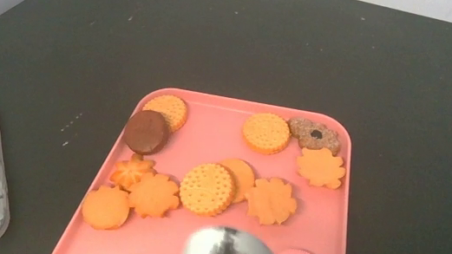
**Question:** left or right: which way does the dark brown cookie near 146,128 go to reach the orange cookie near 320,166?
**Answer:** right

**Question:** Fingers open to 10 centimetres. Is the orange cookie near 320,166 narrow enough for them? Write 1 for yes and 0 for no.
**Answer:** 1

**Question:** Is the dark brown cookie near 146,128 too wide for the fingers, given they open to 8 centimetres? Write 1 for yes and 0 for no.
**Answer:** 0

